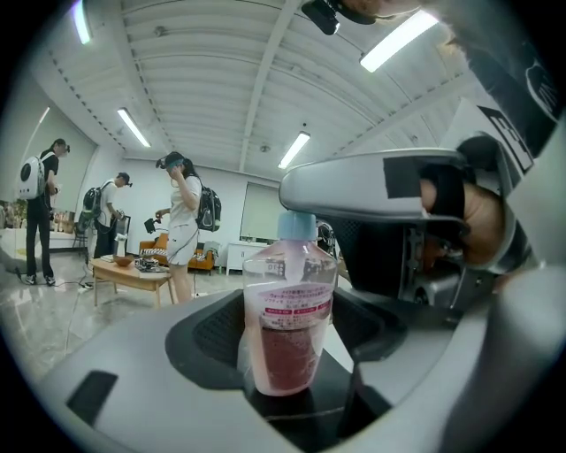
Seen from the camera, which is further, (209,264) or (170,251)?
(209,264)

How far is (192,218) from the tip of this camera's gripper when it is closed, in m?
1.192

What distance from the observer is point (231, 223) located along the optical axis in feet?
11.311

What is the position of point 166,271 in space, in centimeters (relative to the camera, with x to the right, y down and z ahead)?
(-119.7, 45.8, 105.2)

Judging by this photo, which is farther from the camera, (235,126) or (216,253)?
(216,253)

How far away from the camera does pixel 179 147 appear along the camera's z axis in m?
2.499

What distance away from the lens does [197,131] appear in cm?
209.1

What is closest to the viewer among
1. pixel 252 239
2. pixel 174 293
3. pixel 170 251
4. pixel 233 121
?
pixel 170 251

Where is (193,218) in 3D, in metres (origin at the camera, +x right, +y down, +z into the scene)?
(-0.778, -0.060, 1.002)

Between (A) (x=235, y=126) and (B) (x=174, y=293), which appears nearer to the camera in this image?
(B) (x=174, y=293)

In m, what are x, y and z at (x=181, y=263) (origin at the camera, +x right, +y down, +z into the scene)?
(-0.858, 0.310, 0.927)

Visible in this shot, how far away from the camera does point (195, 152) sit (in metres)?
2.792

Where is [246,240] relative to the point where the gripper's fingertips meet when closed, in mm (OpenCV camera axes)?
(-1092, 345, 3529)

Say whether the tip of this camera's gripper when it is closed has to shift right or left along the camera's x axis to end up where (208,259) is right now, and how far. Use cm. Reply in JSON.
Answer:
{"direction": "left", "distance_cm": 163.1}

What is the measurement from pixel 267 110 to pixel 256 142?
0.886 meters

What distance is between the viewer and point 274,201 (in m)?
4.027

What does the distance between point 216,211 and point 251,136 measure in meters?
2.041

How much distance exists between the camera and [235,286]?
7.476ft

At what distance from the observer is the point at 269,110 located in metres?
1.717

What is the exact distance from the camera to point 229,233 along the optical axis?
340.5 cm

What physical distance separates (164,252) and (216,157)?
262.4 cm

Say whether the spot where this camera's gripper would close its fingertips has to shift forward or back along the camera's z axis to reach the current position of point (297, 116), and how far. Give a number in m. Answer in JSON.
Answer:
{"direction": "forward", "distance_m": 1.703}

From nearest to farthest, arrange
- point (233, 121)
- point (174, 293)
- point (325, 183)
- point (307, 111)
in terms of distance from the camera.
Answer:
point (325, 183) → point (174, 293) → point (307, 111) → point (233, 121)

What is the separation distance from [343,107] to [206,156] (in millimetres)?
3295

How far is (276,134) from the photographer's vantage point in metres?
2.282

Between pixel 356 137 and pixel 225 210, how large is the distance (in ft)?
11.340

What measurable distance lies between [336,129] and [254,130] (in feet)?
4.950
